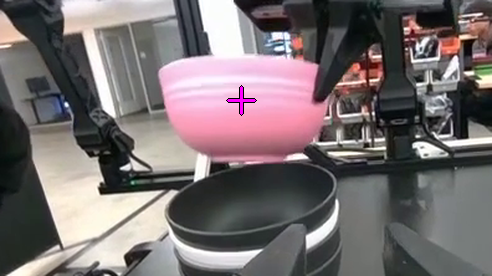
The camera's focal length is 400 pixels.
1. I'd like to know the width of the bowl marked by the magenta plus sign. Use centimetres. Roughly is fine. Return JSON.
{"answer_cm": 8}
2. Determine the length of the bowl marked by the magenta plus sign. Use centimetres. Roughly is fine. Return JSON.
{"answer_cm": 13}
